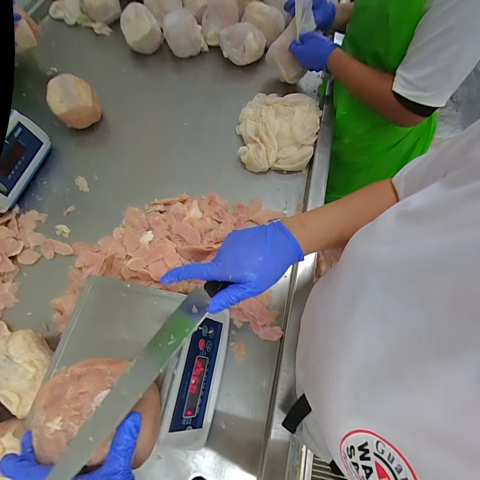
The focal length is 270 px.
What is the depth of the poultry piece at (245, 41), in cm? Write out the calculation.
Edge pixels: (219, 42), (266, 42)
Actual span: about 15.0 cm
Apparent span = 266 - 219 = 47 px
Depth = focal length * actual span / apparent span = 270 * 15.0 / 47 = 86.2 cm
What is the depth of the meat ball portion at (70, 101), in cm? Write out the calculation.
Edge pixels: (46, 101), (99, 101)
Actual span: about 14.5 cm
Apparent span = 99 - 46 = 53 px
Depth = focal length * actual span / apparent span = 270 * 14.5 / 53 = 73.9 cm
